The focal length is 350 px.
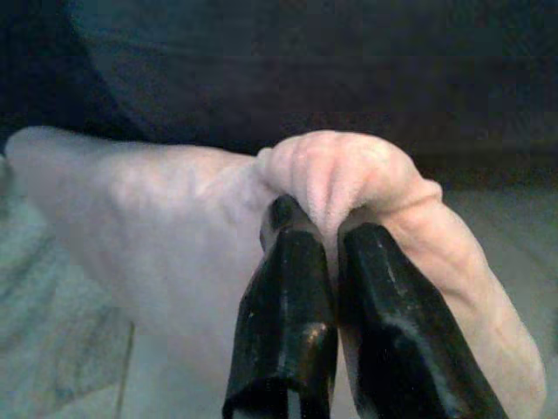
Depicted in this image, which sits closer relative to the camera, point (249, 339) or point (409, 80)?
point (249, 339)

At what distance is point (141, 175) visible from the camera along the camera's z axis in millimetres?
212

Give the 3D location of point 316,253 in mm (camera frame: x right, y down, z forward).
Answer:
(7, 9, 68)

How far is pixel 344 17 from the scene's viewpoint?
7.52 inches

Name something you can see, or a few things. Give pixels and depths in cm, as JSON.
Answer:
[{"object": "pink pillow", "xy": [175, 219], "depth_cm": 18.9}]

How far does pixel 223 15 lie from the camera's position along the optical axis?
191 mm

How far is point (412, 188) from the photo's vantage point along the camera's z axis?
10.1 centimetres

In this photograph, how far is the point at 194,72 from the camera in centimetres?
21.5

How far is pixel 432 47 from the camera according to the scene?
19.9 cm

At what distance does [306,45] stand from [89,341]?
22.42 inches

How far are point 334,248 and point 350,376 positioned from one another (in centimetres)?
2.6

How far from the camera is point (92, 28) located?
0.660 ft

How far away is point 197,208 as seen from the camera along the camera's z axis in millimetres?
174

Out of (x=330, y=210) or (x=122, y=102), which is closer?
(x=330, y=210)

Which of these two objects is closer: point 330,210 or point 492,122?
point 330,210

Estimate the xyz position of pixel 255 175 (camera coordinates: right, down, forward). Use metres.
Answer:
(-0.008, -0.011, 0.122)

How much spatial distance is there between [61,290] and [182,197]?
0.550m

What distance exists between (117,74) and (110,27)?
0.030 m
